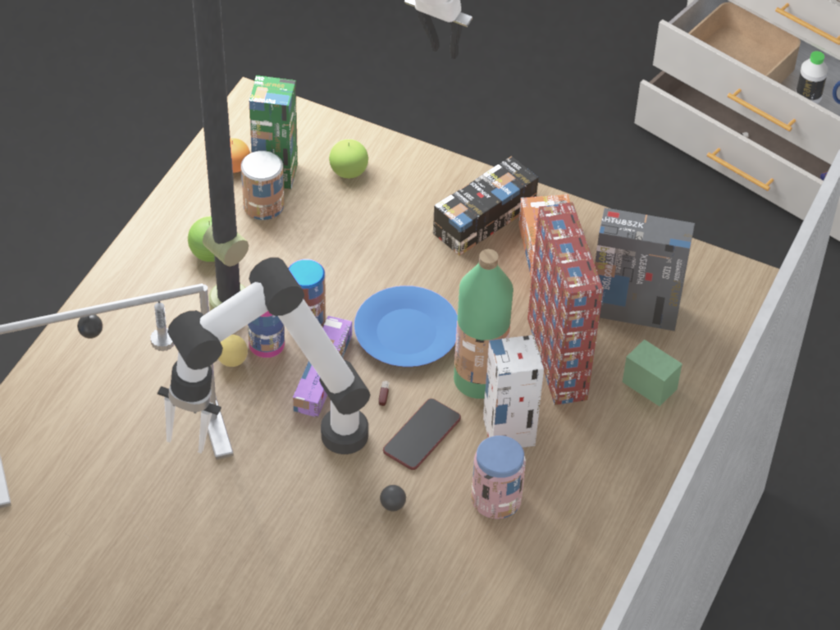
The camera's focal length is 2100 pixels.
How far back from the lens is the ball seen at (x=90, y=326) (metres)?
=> around 3.22 meters
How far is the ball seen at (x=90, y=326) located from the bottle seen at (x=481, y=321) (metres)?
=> around 0.63 meters
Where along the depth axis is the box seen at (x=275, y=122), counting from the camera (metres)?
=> around 3.73 meters
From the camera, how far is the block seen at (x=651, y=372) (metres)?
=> around 3.51 meters
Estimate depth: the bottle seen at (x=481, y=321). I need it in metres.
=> around 3.40 meters
